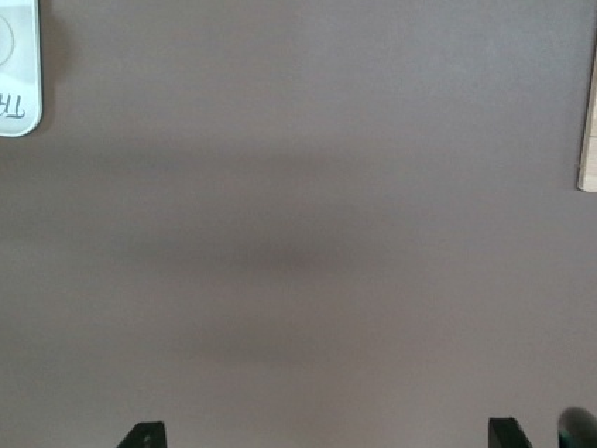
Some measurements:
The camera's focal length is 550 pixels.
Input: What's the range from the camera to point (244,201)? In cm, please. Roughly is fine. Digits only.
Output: 60
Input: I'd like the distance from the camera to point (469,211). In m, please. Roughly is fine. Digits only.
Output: 0.56
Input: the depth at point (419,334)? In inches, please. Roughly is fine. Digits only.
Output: 24
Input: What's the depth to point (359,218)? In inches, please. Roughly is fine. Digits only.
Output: 23
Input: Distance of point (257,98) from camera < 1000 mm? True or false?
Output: true
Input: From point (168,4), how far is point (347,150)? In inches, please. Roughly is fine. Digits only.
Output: 9
